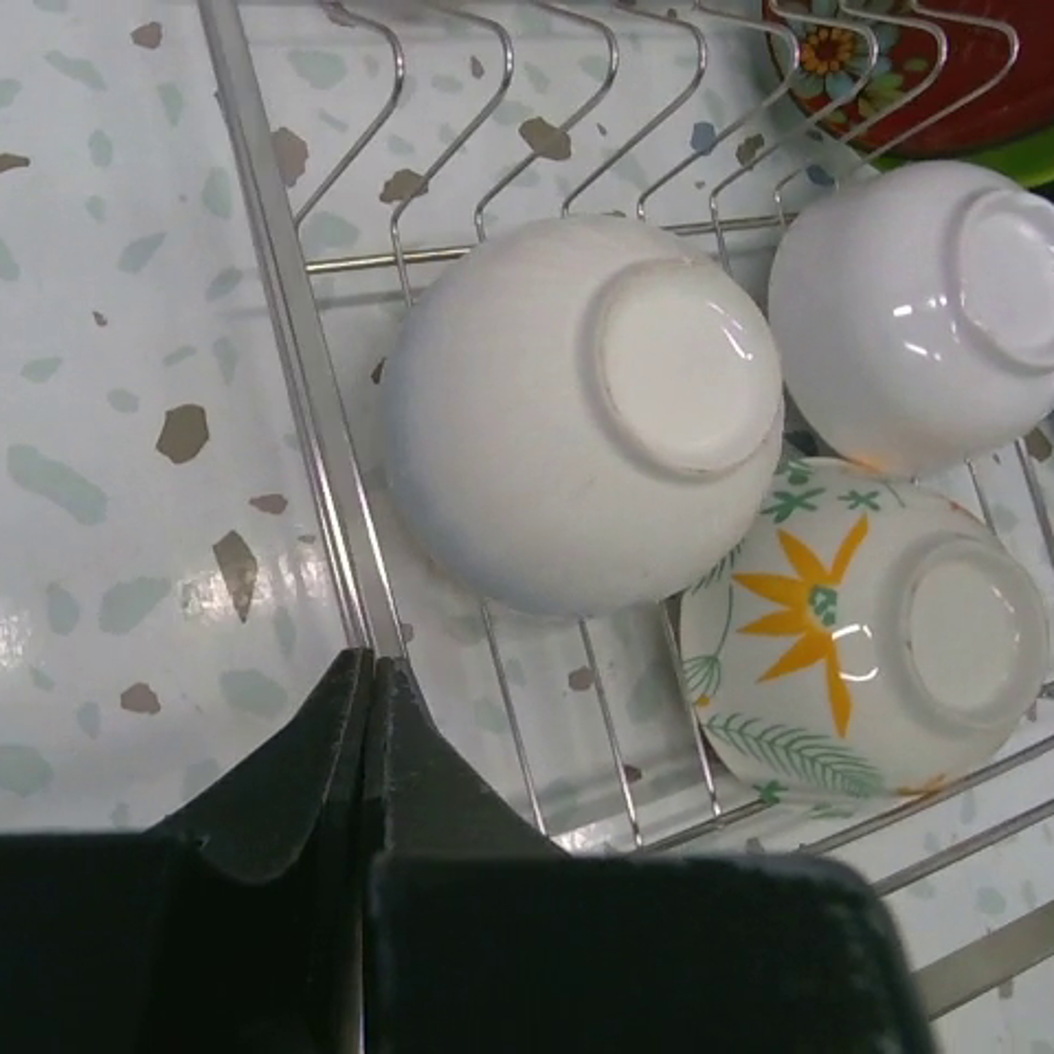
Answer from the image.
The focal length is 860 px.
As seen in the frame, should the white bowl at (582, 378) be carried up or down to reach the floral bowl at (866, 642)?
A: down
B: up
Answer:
A
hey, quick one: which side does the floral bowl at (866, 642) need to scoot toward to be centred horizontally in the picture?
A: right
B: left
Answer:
B
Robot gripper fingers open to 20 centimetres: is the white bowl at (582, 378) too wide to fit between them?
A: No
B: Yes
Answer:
A
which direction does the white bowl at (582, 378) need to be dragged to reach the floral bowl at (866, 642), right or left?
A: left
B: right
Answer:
B
